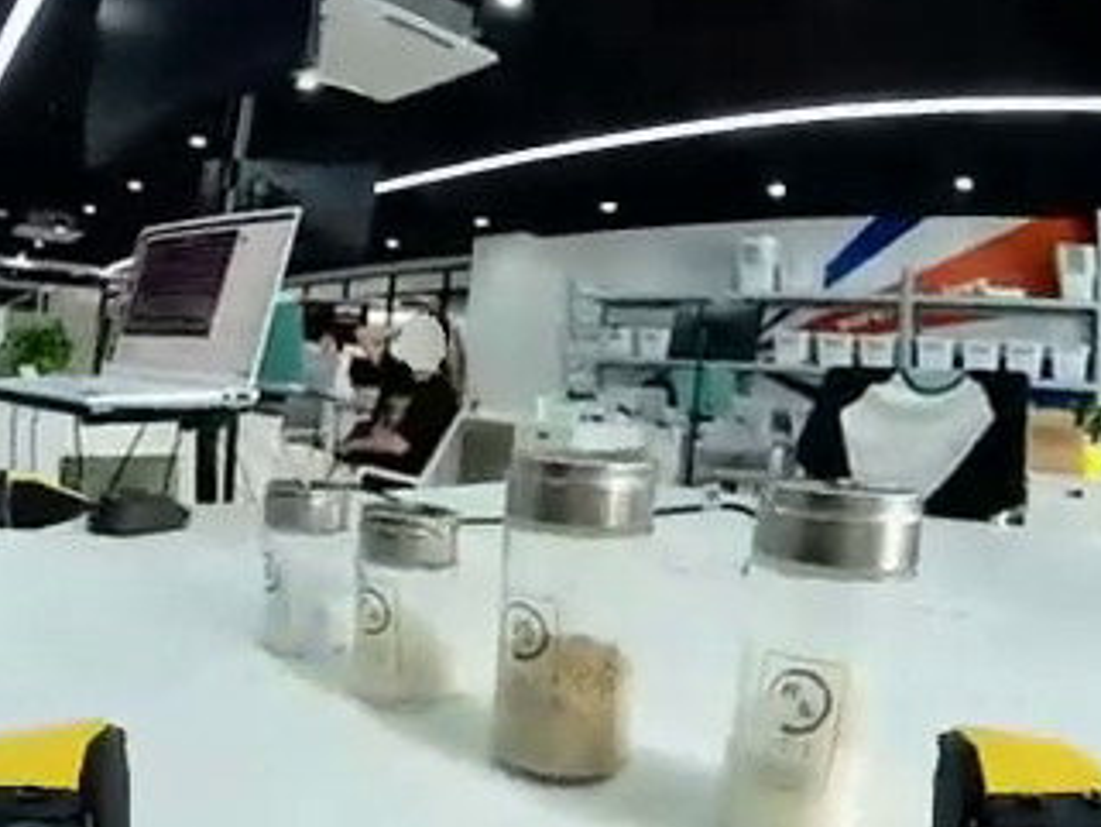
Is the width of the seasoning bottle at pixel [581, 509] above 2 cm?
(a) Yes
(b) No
a
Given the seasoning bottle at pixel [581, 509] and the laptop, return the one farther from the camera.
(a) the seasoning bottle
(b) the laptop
b
